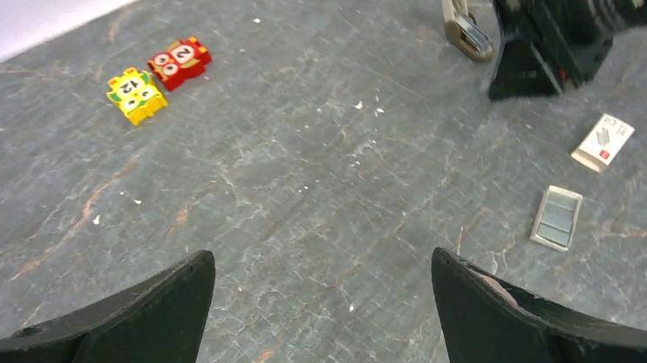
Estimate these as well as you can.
(1) I'd like to know the width of the small box seen at 595,152.
Solution: From the image, the width of the small box seen at 595,152 is estimated at 3.1 cm.
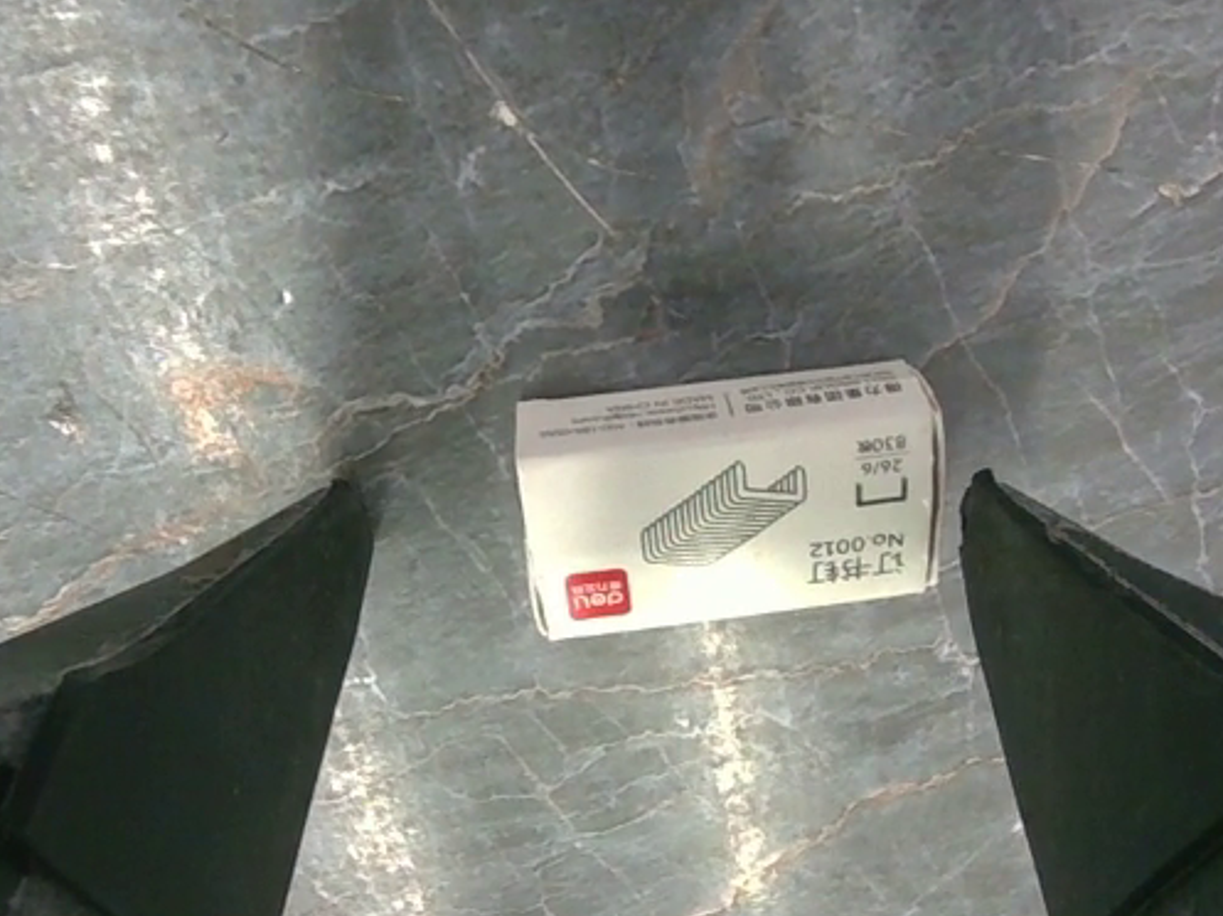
(2) I'd like to know the width of the white box seen at 732,498.
Solution: From the image, the width of the white box seen at 732,498 is estimated at 3.2 cm.
